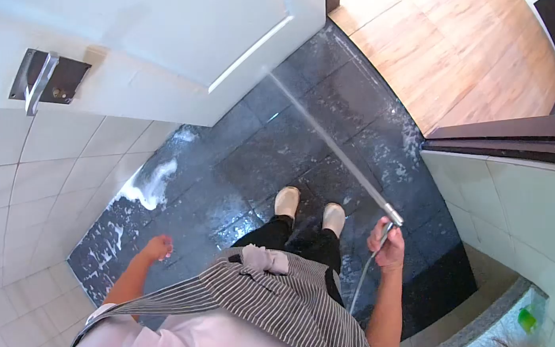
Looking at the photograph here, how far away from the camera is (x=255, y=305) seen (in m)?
0.234

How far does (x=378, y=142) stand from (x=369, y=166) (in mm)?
126

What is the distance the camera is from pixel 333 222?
3.748ft

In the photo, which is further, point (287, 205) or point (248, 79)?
point (287, 205)

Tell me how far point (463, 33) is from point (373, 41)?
650 mm

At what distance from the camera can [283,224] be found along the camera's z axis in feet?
3.614

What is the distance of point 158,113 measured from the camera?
76.4 cm

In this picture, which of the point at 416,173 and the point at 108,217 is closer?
the point at 416,173

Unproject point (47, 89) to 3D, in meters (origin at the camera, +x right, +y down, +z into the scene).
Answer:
(-0.467, -0.169, 0.309)

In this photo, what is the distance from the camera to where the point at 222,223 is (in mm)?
1363

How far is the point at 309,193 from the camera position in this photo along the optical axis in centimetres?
122.1

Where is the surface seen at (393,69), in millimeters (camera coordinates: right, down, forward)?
(589, -505, 1044)

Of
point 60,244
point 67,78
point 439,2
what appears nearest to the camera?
point 67,78

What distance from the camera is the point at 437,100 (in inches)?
40.43

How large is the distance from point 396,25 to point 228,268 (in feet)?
4.423

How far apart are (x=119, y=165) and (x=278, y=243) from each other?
3.297 ft

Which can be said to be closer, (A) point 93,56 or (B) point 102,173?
(A) point 93,56

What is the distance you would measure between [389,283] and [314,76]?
97.0 cm

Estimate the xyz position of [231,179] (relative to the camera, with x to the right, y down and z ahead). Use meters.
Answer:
(-0.242, 0.033, 1.292)

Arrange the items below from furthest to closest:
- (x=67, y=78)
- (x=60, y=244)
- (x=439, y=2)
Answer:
(x=60, y=244)
(x=439, y=2)
(x=67, y=78)

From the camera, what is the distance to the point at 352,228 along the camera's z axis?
3.981 feet

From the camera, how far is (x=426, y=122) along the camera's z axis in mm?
1039

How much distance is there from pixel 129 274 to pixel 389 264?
56.6 cm
